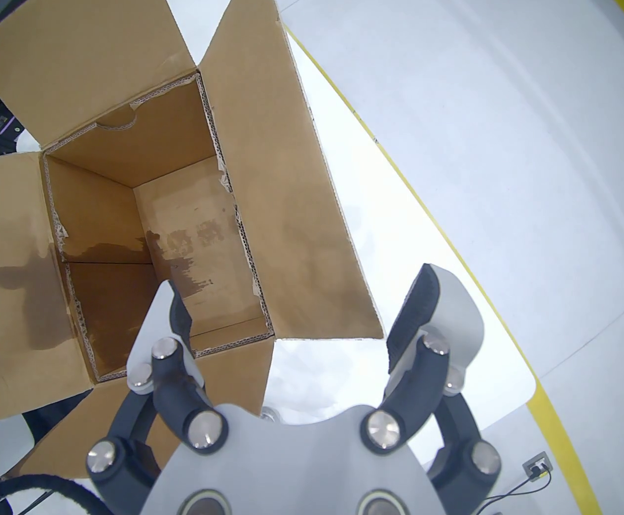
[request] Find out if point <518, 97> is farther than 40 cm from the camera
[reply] Yes.
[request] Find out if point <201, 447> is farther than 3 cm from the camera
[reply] Yes.
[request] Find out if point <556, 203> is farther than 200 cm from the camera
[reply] No.
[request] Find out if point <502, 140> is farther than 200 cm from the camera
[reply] No.
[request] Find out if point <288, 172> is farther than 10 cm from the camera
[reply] Yes.
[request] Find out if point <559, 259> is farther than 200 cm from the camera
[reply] No.
